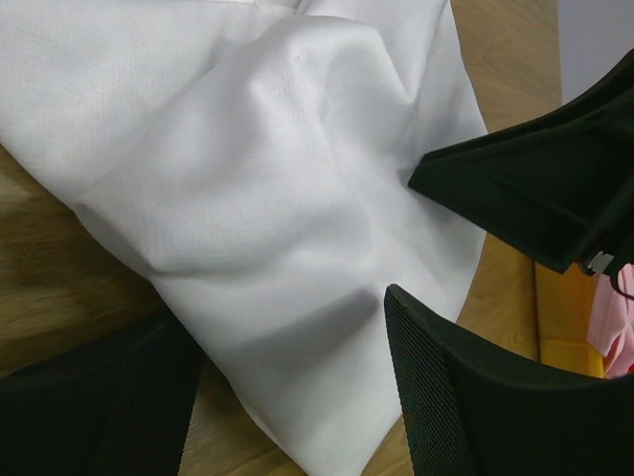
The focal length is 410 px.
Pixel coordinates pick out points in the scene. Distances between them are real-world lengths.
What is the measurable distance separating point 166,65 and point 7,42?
0.039m

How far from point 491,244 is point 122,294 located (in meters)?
0.324

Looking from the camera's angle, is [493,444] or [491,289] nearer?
[493,444]

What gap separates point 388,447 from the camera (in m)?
0.240

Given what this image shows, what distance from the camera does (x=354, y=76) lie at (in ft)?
0.463

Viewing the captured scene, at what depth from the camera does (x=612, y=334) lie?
38.8 cm

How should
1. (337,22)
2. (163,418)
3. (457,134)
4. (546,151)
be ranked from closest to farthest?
(163,418) < (337,22) < (546,151) < (457,134)

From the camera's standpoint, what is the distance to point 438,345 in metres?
0.089

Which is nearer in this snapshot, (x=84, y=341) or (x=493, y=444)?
(x=493, y=444)

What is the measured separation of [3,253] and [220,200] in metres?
0.062

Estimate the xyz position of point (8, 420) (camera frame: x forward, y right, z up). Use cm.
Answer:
(5.1, -3.9, -2.3)

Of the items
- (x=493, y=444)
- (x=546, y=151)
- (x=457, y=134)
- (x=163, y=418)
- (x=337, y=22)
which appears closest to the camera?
(x=493, y=444)

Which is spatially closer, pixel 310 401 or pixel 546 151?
pixel 310 401

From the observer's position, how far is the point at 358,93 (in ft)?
0.482

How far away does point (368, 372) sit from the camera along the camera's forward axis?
0.162 metres

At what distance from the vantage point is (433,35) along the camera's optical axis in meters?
0.184

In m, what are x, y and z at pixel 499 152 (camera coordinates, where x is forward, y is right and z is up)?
(0.183, 0.081, 0.038)

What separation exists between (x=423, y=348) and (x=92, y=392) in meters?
0.070

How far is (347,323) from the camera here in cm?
15.0

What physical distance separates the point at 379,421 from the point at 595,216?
12.4cm

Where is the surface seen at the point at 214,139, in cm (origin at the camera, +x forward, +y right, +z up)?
(10.6, -2.7, 2.6)

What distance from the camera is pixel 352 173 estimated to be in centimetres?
16.4
